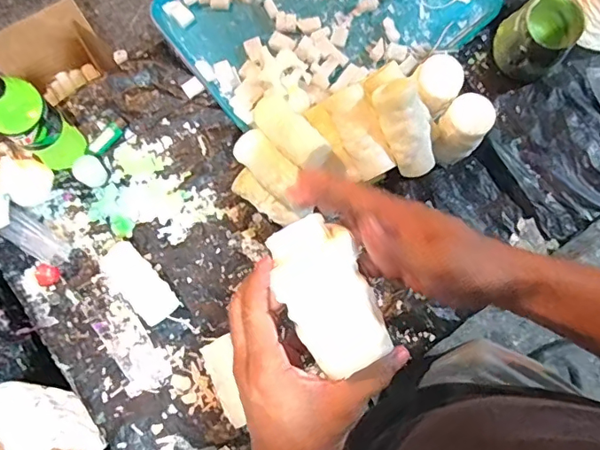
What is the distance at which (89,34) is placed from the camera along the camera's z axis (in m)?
1.278

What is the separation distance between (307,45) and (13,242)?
19.79 inches

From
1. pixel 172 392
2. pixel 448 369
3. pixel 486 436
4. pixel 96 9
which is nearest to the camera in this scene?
pixel 486 436

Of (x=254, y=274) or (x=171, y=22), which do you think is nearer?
(x=254, y=274)

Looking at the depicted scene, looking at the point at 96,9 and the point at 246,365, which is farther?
the point at 96,9

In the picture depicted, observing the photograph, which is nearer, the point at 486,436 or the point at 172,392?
the point at 486,436

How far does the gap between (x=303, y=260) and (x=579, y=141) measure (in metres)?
0.567

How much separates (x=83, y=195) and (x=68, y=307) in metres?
0.162

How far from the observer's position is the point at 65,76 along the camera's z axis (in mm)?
1379

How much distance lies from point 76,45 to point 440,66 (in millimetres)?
1084

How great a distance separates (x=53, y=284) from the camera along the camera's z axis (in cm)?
69.7

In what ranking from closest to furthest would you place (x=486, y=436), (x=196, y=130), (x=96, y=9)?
(x=486, y=436)
(x=196, y=130)
(x=96, y=9)

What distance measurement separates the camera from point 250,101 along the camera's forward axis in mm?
741

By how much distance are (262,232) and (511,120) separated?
1.344 feet

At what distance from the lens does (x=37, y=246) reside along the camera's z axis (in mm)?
681

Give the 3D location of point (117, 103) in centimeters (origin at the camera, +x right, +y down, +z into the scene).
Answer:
(-27.3, -18.2, 74.7)

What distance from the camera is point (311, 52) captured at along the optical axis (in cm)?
75.4

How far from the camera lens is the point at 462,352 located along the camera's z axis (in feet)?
2.166

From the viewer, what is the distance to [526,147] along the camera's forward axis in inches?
29.30

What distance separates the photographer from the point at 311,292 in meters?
0.378

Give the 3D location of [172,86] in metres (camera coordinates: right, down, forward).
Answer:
(-0.194, -0.211, 0.758)

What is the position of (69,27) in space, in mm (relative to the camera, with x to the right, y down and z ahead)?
(-607, -522, 1313)

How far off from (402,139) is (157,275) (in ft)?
1.222
